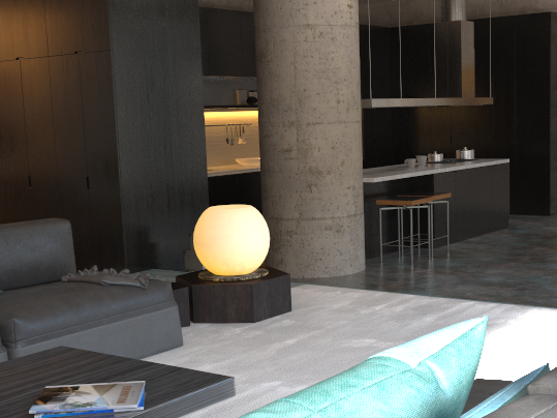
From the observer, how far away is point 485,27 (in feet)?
46.4

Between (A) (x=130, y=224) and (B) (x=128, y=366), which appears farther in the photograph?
(A) (x=130, y=224)

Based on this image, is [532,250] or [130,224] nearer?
[130,224]

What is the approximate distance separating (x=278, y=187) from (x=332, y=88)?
1132mm

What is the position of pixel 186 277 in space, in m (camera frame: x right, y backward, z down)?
(-0.55, -5.55, 0.42)

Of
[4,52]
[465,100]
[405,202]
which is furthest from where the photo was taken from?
[465,100]

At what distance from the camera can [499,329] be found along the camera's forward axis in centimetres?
488

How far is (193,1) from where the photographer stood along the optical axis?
7.73 meters

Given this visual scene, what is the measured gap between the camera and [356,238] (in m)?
9.47

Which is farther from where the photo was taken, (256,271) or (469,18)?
(469,18)

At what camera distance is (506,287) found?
8402mm

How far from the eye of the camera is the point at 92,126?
286 inches

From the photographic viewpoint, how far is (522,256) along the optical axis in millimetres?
10142

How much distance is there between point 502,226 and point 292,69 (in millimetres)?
4733

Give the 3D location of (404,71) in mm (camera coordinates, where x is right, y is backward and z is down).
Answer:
(2071, -15093, -2240)

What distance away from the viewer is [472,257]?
10.2 metres

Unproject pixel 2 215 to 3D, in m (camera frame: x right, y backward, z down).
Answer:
(-2.40, -8.10, 0.06)

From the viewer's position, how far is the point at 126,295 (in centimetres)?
454

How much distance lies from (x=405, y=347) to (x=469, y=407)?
1.04 meters

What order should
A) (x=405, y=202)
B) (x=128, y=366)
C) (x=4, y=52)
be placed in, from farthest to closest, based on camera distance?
1. (x=405, y=202)
2. (x=4, y=52)
3. (x=128, y=366)

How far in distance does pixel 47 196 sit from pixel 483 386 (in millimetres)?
5680

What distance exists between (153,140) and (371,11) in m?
9.25

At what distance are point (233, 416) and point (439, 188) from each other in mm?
7710
